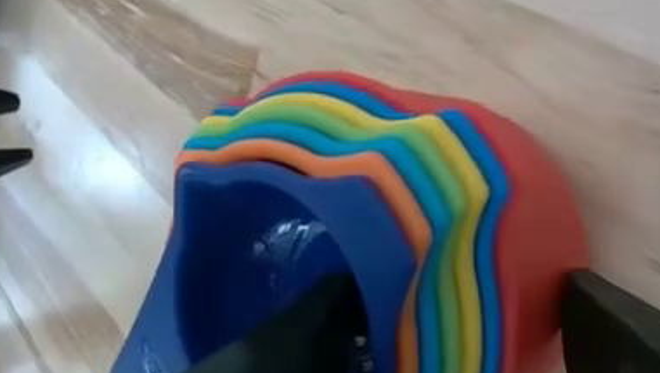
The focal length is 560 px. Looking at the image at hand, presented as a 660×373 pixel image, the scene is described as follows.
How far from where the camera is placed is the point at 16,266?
0.299 meters

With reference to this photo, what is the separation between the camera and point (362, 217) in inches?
3.39

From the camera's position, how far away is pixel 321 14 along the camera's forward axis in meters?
0.153

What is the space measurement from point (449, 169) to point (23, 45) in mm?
242

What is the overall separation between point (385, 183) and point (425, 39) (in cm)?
5.8

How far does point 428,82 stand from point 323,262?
5.1 centimetres

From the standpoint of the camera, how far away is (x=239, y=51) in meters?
0.176

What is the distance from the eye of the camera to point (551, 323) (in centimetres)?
10.0

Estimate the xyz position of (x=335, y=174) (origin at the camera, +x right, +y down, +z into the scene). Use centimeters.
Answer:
(0.1, -0.2, 9.1)

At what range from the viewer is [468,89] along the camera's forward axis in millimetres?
126

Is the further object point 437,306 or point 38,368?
point 38,368

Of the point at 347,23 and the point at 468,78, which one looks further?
the point at 347,23

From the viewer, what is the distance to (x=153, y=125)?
20.9cm

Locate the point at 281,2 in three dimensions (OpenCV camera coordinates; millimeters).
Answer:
(-13, -51, 162)

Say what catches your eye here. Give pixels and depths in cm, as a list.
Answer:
- nested measuring cups [413, 259]: 8.4 cm

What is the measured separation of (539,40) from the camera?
0.375 feet

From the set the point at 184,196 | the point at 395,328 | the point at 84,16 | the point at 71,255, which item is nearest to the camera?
the point at 395,328

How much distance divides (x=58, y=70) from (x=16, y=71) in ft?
0.127
